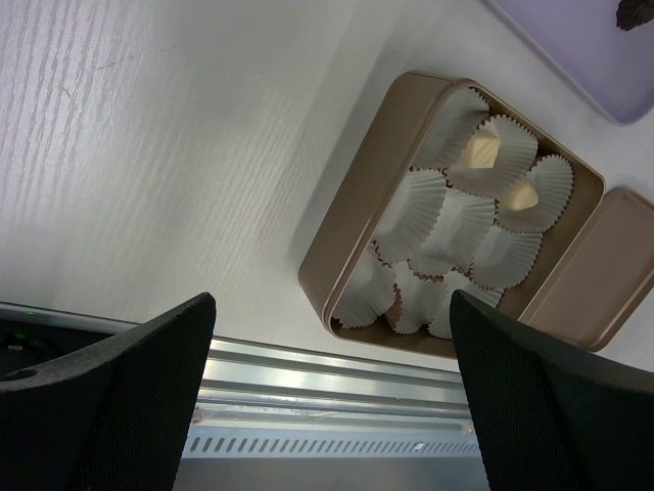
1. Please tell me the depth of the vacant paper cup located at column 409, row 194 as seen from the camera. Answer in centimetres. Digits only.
30.5
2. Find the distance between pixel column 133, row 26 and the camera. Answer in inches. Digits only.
8.0
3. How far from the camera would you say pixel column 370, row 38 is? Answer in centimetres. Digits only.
24.9
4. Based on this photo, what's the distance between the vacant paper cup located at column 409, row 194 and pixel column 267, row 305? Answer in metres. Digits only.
0.139
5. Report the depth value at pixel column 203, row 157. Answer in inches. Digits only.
9.6
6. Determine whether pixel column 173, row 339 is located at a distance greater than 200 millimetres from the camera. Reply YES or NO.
NO
